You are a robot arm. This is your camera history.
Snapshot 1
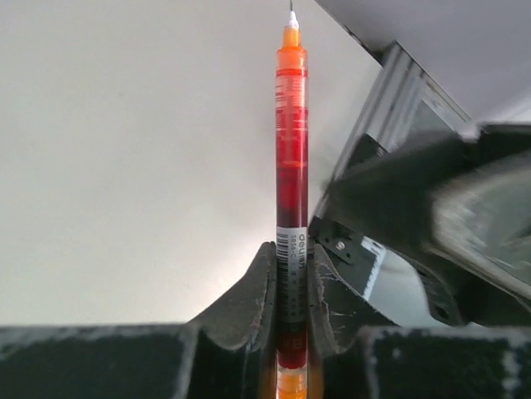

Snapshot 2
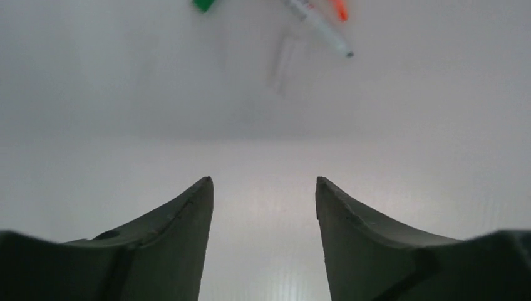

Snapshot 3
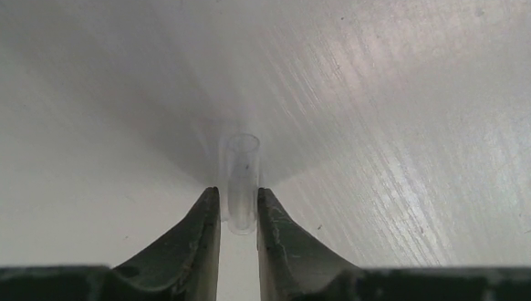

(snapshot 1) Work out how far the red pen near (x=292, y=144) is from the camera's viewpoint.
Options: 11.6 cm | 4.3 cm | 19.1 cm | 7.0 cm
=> 11.6 cm
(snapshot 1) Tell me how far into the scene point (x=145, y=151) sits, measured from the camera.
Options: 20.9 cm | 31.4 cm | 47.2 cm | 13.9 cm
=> 47.2 cm
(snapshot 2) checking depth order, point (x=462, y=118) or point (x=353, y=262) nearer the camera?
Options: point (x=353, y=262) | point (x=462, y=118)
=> point (x=353, y=262)
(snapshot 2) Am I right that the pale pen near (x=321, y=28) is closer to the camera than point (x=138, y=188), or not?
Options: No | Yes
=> Yes
